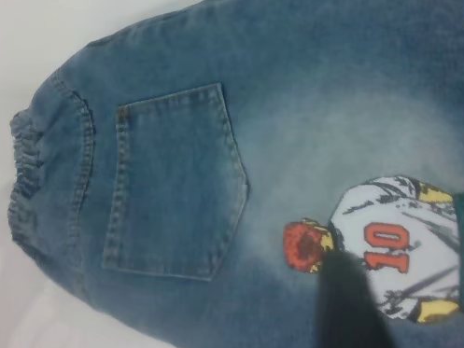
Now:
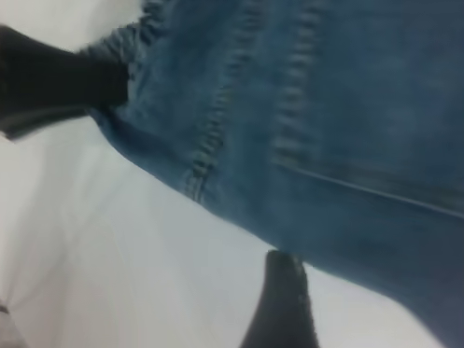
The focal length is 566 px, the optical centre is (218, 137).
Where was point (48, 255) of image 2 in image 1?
out of view
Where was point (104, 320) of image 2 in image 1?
out of view
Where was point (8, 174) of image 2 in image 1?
out of view
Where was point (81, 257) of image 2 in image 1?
out of view
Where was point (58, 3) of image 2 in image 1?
out of view
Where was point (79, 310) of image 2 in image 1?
out of view
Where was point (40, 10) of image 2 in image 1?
out of view
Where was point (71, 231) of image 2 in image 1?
out of view
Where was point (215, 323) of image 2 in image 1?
out of view
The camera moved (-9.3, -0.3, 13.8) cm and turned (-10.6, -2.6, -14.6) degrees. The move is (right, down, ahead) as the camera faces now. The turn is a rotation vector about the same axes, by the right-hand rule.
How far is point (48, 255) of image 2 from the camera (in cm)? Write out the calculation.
Same point in image 1: out of view, so can't triangulate
Estimated depth ~ 47.1 cm
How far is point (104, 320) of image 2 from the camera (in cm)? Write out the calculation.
Same point in image 1: out of view, so can't triangulate
Estimated depth ~ 40.5 cm
